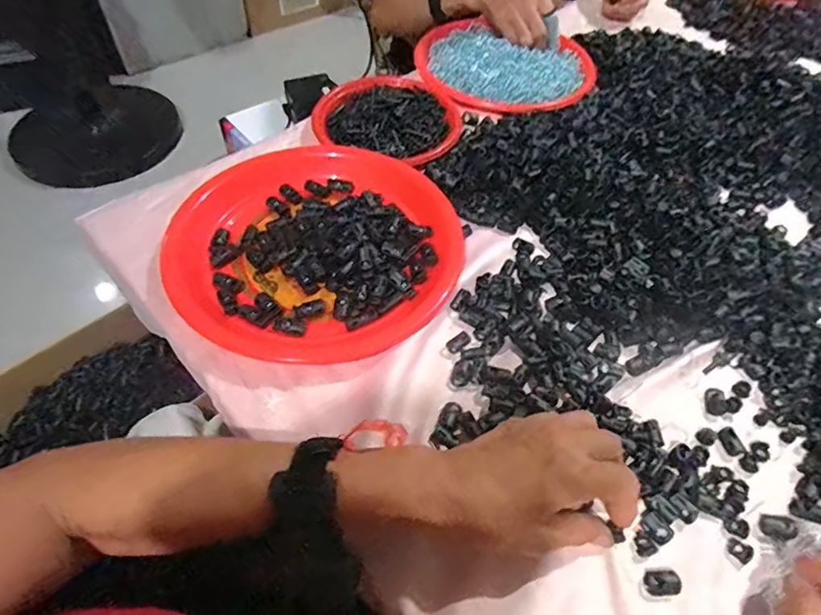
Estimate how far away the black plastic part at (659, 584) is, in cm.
33.9
